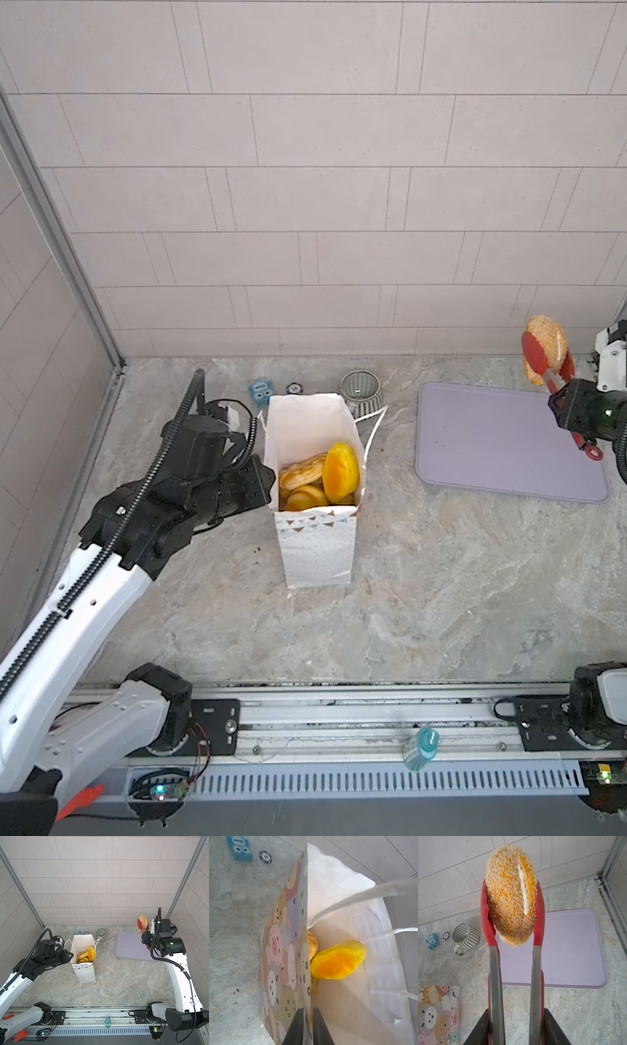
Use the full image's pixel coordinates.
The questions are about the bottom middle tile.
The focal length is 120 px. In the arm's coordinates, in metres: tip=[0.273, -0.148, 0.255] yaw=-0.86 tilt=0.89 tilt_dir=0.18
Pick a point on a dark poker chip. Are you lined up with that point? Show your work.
Dark poker chip: at (265, 857)
Going straight down, the gripper lands at: (287, 1003)
Error right in the image ~ -0.018 m
Error up in the image ~ 0.376 m
Image right, in the arm's axes = (cos(yaw), sin(yaw)) = (cos(-0.86), sin(-0.86)) = (0.652, -0.758)
Image up, in the arm's axes = (-sin(yaw), cos(yaw)) = (0.758, 0.652)
Move = error right * image right + error up * image up = -0.018 * (0.652, -0.758) + 0.376 * (0.758, 0.652) = (0.273, 0.259) m
Goal = tip + move = (0.273, -0.148) + (0.273, 0.259) = (0.546, 0.111) m
Distance to move = sqrt(0.273**2 + 0.259**2) = 0.376 m
Lined up (within 0.02 m)? 0.376 >= 0.02, so no
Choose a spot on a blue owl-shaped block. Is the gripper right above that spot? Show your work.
Blue owl-shaped block: at (240, 847)
Going straight down, the gripper lands at: (287, 1003)
Error right in the image ~ -0.086 m
Error up in the image ~ 0.350 m
Image right, in the arm's axes = (cos(yaw), sin(yaw)) = (cos(-0.86), sin(-0.86)) = (0.652, -0.758)
Image up, in the arm's axes = (-sin(yaw), cos(yaw)) = (0.758, 0.652)
Move = error right * image right + error up * image up = -0.086 * (0.652, -0.758) + 0.350 * (0.758, 0.652) = (0.209, 0.293) m
Goal = tip + move = (0.273, -0.148) + (0.209, 0.293) = (0.482, 0.145) m
Distance to move = sqrt(0.209**2 + 0.293**2) = 0.360 m
Lined up (within 0.02 m)? 0.360 >= 0.02, so no
